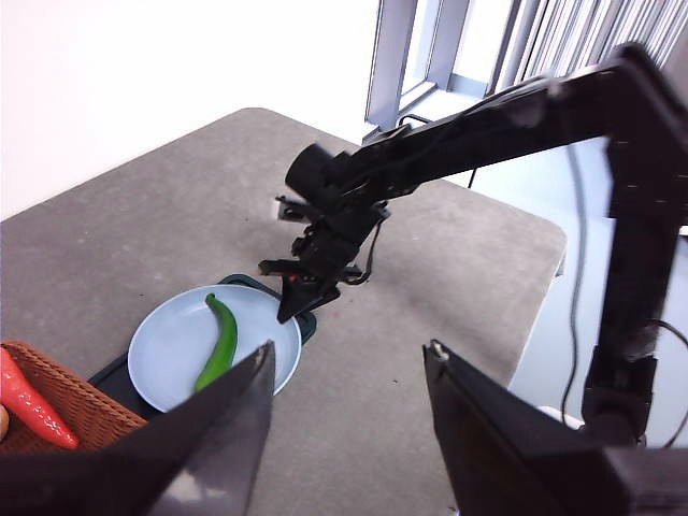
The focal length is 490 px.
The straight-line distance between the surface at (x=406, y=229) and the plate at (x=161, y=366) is 0.469 meters.
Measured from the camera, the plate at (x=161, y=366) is 0.602 meters away.
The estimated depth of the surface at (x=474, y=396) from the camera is 0.092 meters.
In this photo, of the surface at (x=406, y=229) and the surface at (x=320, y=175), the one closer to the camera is the surface at (x=320, y=175).
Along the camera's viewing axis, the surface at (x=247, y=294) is 0.696 meters out.
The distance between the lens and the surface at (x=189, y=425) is 0.078 meters.
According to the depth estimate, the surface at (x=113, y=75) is 0.821 meters from the camera.
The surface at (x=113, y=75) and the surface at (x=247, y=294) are 0.453 meters apart.
